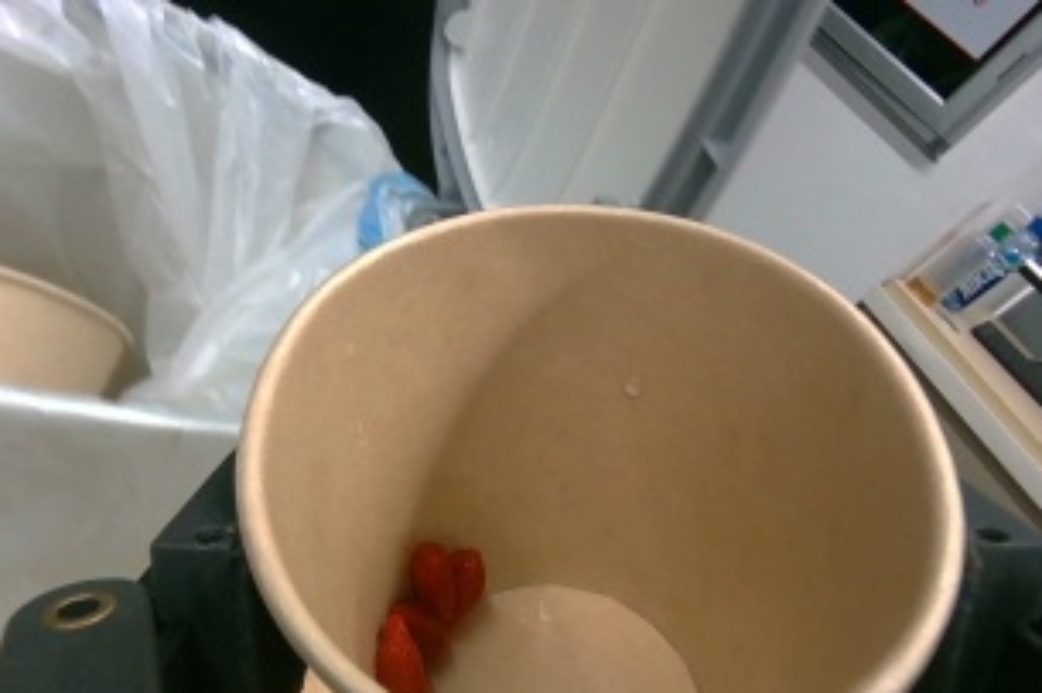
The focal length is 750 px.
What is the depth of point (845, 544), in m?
0.085
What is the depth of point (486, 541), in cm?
15.0
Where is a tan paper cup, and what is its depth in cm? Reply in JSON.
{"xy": [575, 390], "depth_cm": 12.2}
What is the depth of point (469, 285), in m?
0.099
